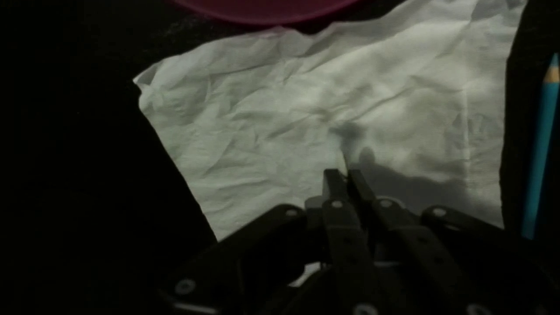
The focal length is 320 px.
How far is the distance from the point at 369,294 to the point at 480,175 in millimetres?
169

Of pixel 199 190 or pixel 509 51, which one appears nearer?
pixel 509 51

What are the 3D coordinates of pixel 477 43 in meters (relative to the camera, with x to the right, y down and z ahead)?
(0.100, -0.059, 0.164)

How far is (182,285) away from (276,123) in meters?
0.13

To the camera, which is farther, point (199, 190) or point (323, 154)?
point (199, 190)

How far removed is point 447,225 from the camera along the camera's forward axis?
0.11 metres

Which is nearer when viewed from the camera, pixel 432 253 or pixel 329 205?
pixel 432 253

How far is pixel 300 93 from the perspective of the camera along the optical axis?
186 millimetres

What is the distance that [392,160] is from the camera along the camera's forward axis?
0.667 ft

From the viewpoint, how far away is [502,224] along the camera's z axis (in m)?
0.22

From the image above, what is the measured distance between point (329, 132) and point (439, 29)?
0.08 m

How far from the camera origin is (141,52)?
0.19 m

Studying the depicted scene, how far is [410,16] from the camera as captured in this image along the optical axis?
0.514ft

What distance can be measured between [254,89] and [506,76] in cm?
13.8

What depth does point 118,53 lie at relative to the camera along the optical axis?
18.7cm

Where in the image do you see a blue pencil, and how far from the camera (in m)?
(541, 149), 0.188 m

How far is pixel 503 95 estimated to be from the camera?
0.18m

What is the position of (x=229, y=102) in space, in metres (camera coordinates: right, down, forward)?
(-0.032, -0.034, 0.193)
